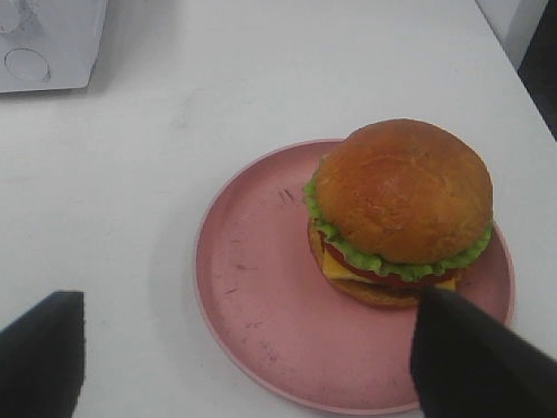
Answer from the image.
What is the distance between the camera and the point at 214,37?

57.6 cm

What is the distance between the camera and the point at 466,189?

32.9 cm

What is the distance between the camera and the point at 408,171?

32.6 cm

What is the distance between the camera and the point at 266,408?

34.5 cm

